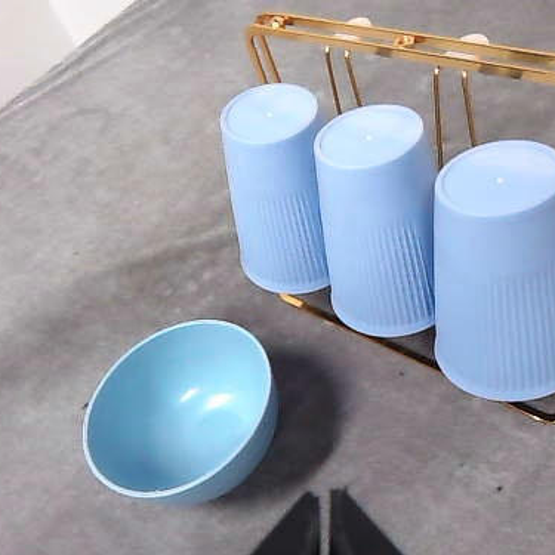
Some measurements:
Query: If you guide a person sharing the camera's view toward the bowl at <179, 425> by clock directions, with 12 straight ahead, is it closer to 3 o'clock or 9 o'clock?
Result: 9 o'clock
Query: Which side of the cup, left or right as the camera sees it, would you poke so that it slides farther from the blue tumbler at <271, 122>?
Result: left
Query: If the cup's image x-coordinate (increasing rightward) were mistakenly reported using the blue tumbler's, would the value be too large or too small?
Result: too small
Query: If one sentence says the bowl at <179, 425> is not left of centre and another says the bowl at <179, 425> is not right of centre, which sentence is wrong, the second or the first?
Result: the first
